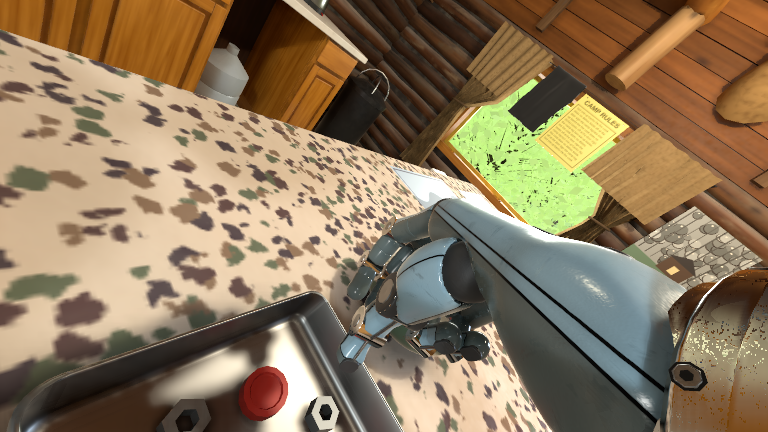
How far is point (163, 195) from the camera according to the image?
0.836ft

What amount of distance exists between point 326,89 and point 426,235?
6.778 ft

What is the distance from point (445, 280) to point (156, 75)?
179.2 centimetres

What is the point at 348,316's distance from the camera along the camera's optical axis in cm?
30.5

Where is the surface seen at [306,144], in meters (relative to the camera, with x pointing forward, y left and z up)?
(0.535, 0.150, 0.139)

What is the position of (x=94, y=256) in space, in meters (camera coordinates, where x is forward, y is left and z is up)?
(0.188, 0.198, -0.028)

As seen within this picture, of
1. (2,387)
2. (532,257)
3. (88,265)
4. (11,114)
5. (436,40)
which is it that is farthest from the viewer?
(436,40)

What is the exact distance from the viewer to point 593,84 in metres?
2.110

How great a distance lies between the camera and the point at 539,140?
7.367 ft

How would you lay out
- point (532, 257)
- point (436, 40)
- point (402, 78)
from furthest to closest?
point (402, 78) > point (436, 40) > point (532, 257)

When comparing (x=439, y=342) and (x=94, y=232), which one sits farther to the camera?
(x=94, y=232)

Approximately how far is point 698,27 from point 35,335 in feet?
9.803

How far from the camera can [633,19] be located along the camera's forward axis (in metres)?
1.990

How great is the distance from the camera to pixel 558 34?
2.224 m

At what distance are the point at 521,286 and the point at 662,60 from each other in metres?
2.867

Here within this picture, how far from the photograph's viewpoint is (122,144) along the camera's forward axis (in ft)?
0.862

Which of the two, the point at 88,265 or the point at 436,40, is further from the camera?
the point at 436,40

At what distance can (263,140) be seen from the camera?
439 millimetres

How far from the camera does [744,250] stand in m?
1.704

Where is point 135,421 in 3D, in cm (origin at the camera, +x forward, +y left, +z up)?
(14.8, 13.4, -11.0)

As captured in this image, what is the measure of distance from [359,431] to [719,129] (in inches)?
109.78

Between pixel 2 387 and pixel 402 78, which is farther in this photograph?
pixel 402 78

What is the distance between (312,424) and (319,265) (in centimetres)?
16.1
